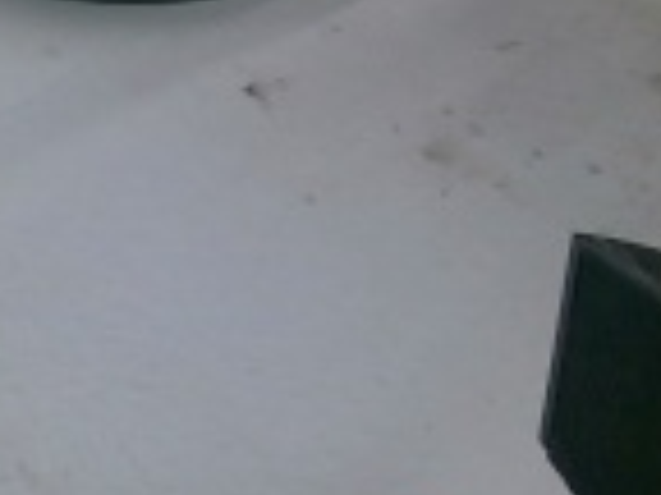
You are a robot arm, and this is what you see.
- estimated depth of pixel 507,258 (inches): 9.4
- estimated depth of pixel 594,272 (inches): 4.1
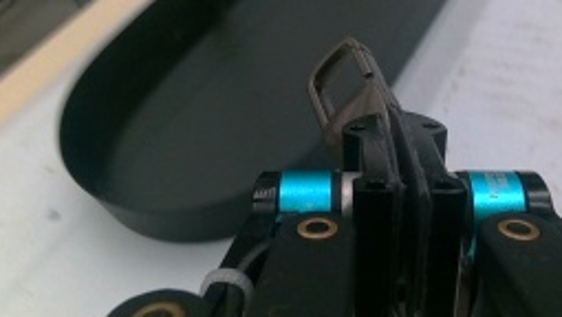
- estimated depth of pixel 483,12 (inches): 10.4
- estimated depth of pixel 38,89 (inches): 13.8
